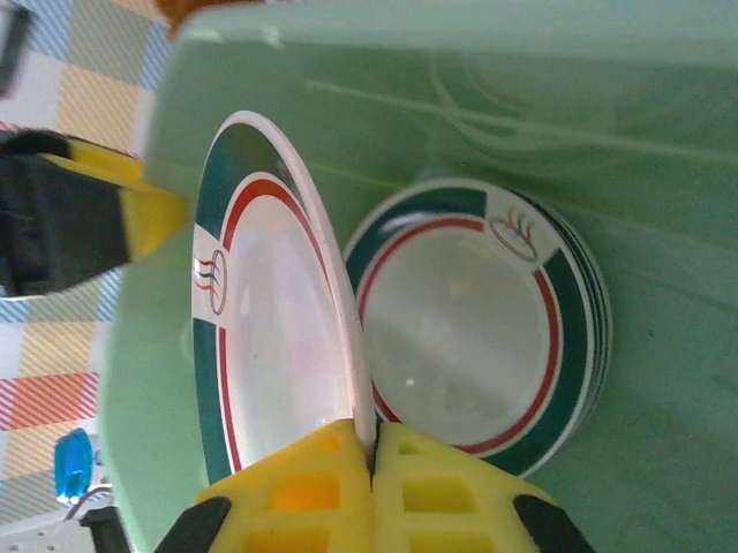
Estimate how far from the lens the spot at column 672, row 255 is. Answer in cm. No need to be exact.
Around 23 cm.
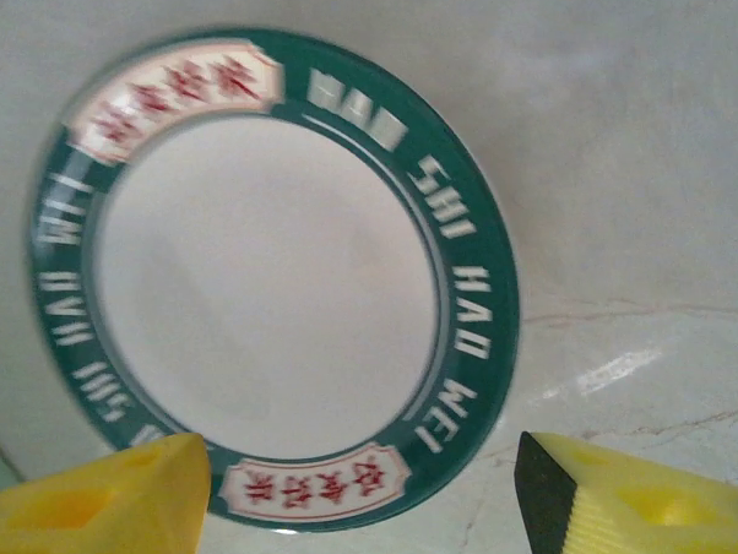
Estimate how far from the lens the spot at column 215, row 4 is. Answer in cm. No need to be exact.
Around 15 cm.
